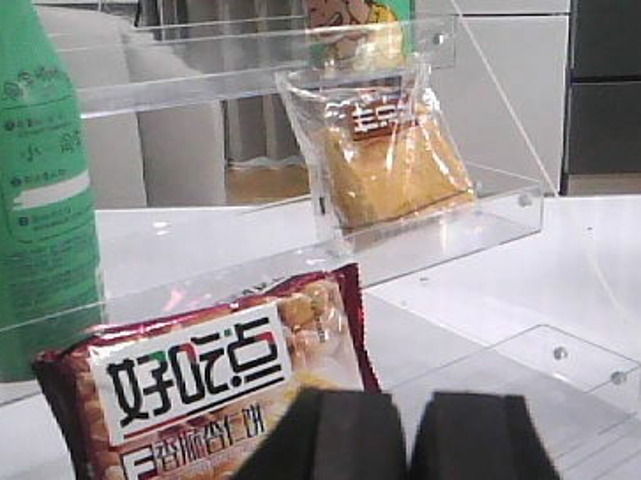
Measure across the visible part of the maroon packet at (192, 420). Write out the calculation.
True size ≈ 13.4 cm
Edges: (71, 459), (369, 366)
Size in the image = √((369 - 71)² + (459 - 366)²) = 312 px
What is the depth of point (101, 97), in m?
0.41
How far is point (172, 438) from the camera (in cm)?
33.6
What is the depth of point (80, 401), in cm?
32.0
